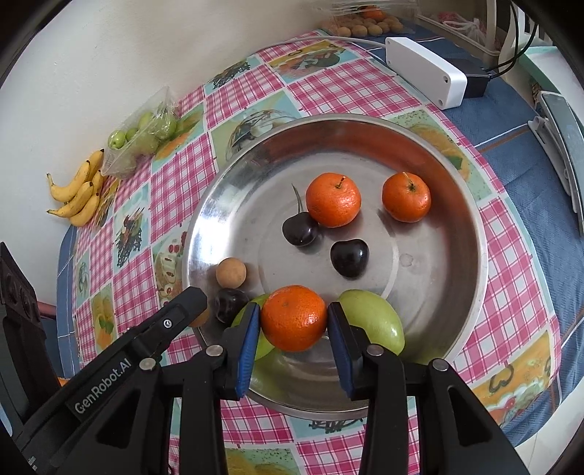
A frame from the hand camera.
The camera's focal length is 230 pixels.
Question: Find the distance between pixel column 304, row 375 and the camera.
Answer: 15.3 cm

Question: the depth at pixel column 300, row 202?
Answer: 19.5 cm

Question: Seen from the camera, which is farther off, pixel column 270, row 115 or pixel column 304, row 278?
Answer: Pixel column 270, row 115

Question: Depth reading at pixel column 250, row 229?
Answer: 20.6 cm

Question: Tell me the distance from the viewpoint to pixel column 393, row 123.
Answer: 14.6 cm

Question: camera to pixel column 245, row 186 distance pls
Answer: 20.5 cm

